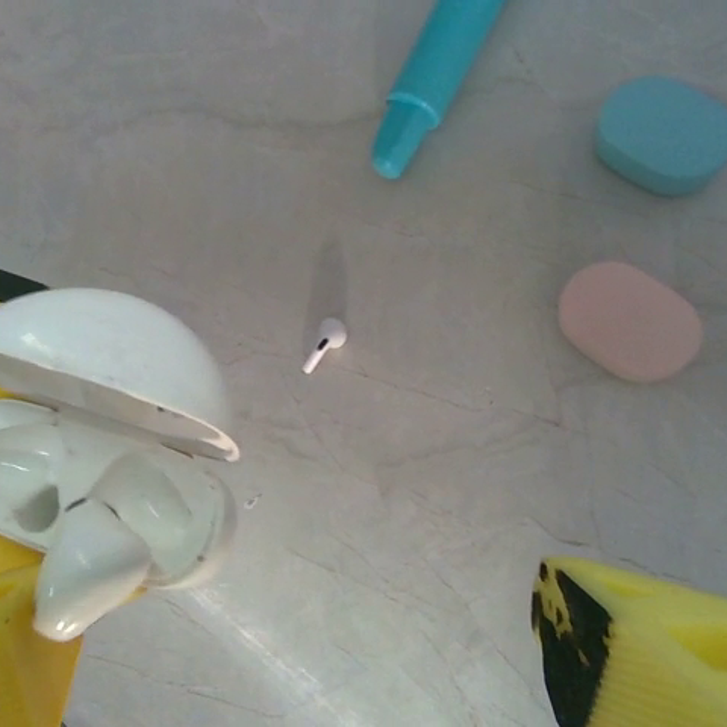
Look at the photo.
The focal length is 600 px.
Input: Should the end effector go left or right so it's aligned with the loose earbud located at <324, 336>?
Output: right
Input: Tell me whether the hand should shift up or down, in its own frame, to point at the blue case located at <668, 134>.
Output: up
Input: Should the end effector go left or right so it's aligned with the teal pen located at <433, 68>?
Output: right
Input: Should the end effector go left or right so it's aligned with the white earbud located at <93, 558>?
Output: left
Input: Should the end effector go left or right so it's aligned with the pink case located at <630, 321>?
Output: right
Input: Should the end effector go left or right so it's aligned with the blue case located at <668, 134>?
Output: right
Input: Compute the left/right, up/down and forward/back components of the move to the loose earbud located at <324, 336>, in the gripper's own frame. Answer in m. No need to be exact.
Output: right 0.01, then down 0.05, then forward 0.22
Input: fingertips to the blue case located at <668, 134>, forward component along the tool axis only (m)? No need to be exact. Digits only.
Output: 0.22
